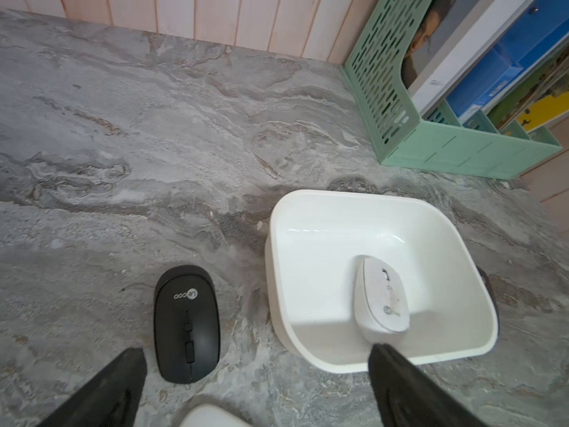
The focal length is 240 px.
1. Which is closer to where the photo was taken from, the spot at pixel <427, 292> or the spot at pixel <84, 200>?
the spot at pixel <84, 200>
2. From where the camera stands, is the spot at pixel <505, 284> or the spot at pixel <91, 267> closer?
the spot at pixel <91, 267>
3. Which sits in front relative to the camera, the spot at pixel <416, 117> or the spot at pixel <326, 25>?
the spot at pixel <416, 117>
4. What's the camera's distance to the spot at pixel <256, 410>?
0.21 meters
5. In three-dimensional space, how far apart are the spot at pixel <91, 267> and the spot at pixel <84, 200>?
0.08 meters
